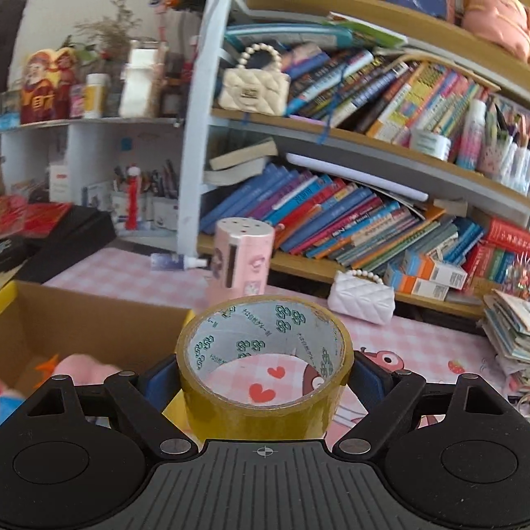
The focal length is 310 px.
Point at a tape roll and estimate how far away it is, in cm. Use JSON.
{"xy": [239, 328], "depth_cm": 16.0}
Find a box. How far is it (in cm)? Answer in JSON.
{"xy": [419, 265], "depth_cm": 57.0}
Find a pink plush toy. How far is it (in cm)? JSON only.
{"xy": [86, 371], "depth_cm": 22.3}
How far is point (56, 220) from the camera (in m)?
0.584
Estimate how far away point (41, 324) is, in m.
0.295
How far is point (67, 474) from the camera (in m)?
0.043
